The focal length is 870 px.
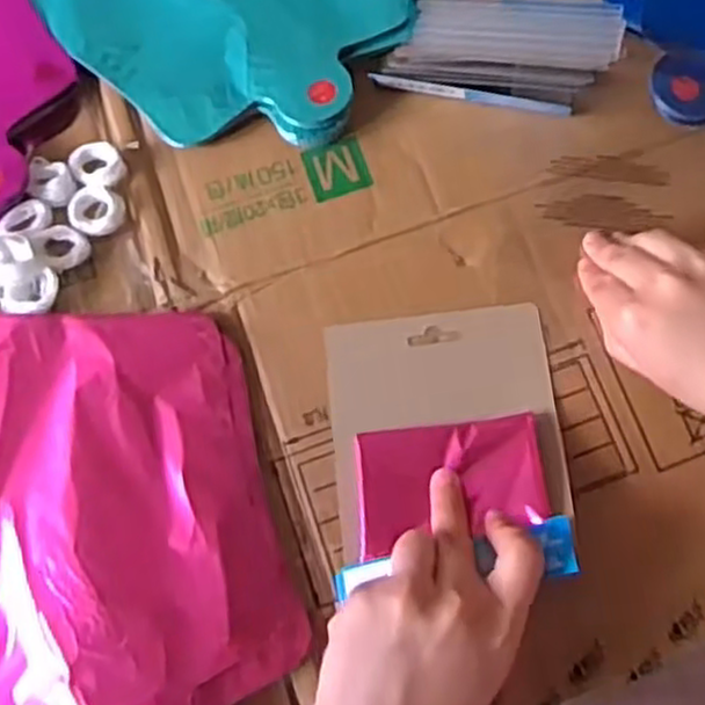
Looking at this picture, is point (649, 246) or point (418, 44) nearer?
point (649, 246)

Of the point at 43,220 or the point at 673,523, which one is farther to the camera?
the point at 43,220

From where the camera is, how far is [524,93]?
1.509 ft

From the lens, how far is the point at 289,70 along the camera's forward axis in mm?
487

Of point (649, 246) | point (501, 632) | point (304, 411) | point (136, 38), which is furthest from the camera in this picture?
point (136, 38)

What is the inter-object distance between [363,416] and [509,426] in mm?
74

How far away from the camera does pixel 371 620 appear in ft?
1.20

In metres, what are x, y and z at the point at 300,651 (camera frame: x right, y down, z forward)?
(-0.023, 0.139, 0.430)

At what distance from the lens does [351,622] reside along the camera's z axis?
370mm

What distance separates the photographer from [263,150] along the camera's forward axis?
0.49m

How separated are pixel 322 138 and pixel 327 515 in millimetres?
204

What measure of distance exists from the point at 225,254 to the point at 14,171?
0.406ft

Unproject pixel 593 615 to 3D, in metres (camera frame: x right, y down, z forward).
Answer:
(0.119, 0.128, 0.434)

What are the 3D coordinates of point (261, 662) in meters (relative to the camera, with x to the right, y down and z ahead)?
(-0.041, 0.142, 0.426)

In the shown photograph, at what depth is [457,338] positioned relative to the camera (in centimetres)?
45.9

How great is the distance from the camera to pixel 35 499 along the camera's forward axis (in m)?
0.45

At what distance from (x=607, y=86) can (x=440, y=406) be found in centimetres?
21.1

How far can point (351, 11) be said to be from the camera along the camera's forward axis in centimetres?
49.3

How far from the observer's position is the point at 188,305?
0.47m

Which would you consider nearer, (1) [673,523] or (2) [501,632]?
(2) [501,632]

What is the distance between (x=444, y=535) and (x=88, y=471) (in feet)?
0.58

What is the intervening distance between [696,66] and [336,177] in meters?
0.21

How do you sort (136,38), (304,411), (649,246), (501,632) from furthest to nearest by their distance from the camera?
(136,38), (304,411), (649,246), (501,632)
